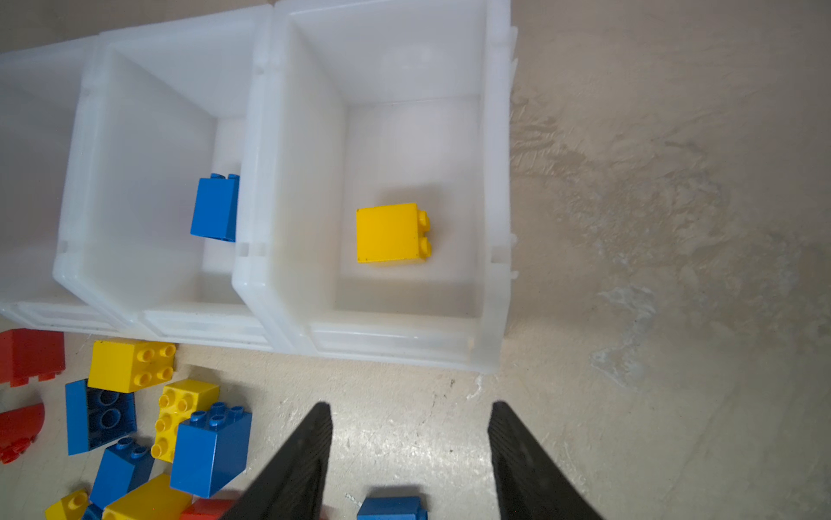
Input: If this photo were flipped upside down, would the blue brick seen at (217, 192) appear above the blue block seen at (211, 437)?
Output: no
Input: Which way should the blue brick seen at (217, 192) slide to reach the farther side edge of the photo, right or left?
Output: right
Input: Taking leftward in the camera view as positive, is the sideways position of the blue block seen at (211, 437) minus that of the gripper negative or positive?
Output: positive
